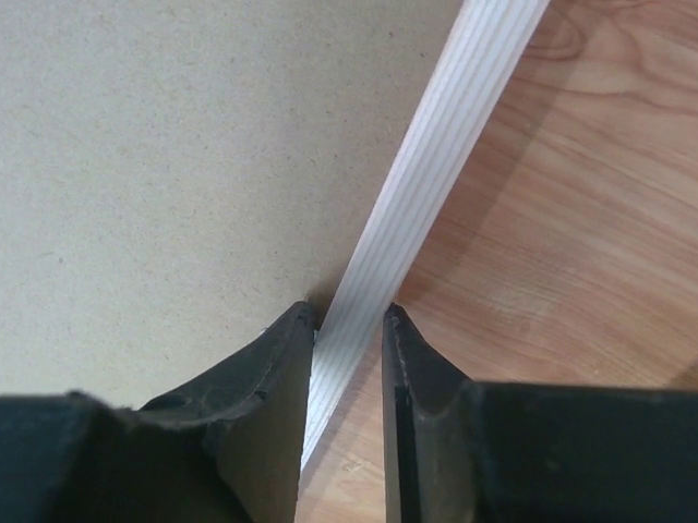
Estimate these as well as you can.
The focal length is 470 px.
**Of the surface at 611,52 and the surface at 298,173, which one is farther from the camera?**
The surface at 298,173

**What's the camera's distance to the surface at 562,184?**
About 0.124 m

**The surface at 357,233 from the surface at 119,266, distance?**
About 0.091 m

**I want to know how far the surface at 119,266 is from the camera.**
About 0.172 m

**Has the surface at 562,81 got more than 0.15 m of space between it and the camera?**
No

**Report the depth value at the surface at 375,271.**
About 0.145 m

**Is the surface at 357,233 less than 0.1 m away from where the picture was taken?**
No

**Find the distance between the surface at 375,271 and the surface at 562,184.**
About 0.058 m

